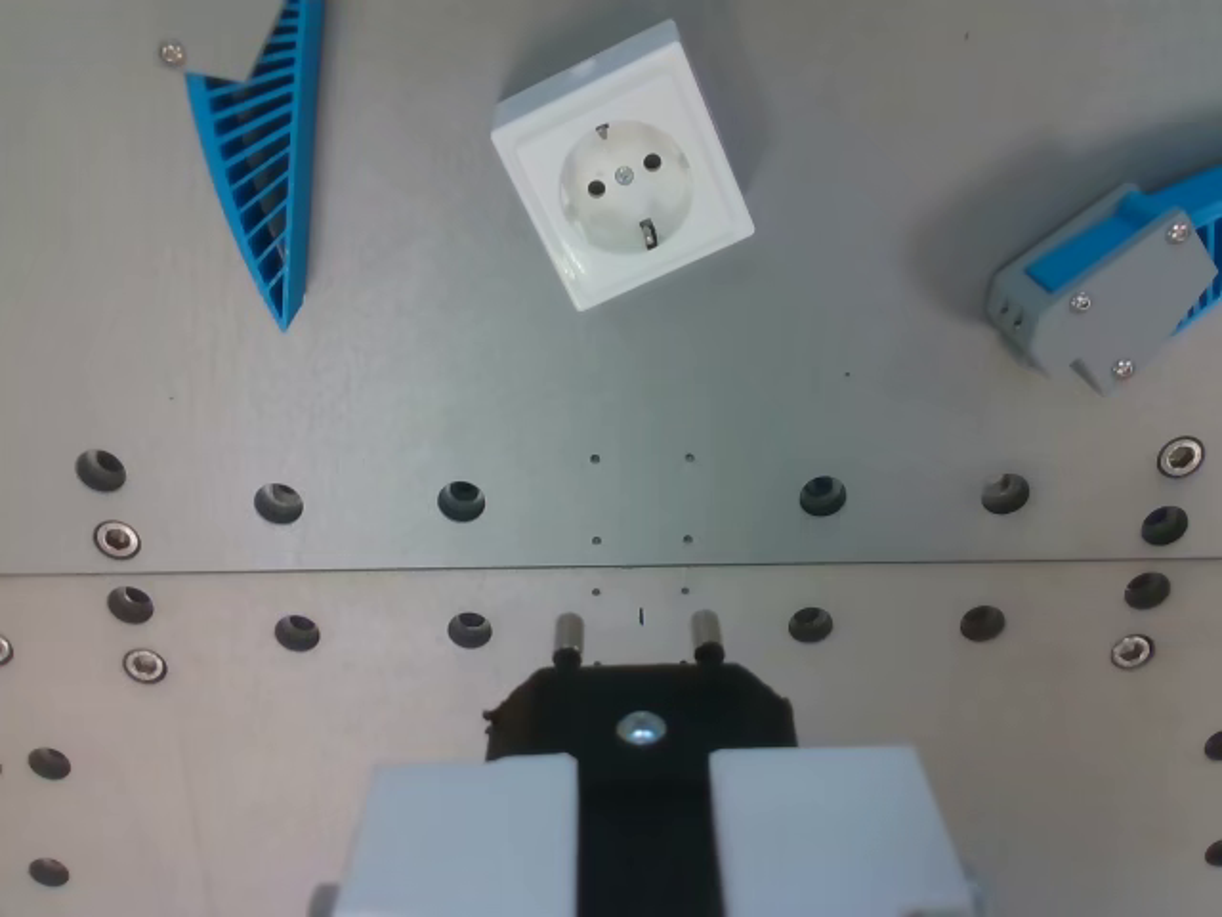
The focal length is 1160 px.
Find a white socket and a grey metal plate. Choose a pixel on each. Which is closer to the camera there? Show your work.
White socket: pixel (608, 148), depth ~ 34.7 cm
Grey metal plate: pixel (909, 142), depth ~ 38.8 cm
Comparison: 34.7 < 38.8
Answer: white socket
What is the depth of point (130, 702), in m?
0.488
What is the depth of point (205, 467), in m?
0.437
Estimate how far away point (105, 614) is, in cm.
46.8
